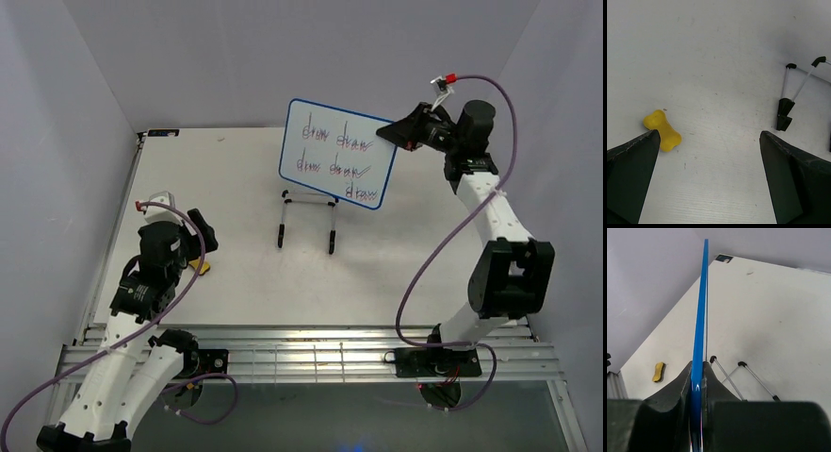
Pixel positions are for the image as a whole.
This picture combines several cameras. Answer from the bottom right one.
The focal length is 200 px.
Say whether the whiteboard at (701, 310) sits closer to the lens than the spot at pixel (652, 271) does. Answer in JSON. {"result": true}
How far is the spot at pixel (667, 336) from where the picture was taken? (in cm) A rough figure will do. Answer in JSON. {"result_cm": 80}
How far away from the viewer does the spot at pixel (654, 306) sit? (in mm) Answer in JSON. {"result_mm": 891}
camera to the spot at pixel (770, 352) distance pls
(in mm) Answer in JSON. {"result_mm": 501}
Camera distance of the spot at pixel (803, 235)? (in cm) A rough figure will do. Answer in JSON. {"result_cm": 48}
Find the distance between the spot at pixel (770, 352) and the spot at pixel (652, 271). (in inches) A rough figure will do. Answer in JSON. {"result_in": 24}
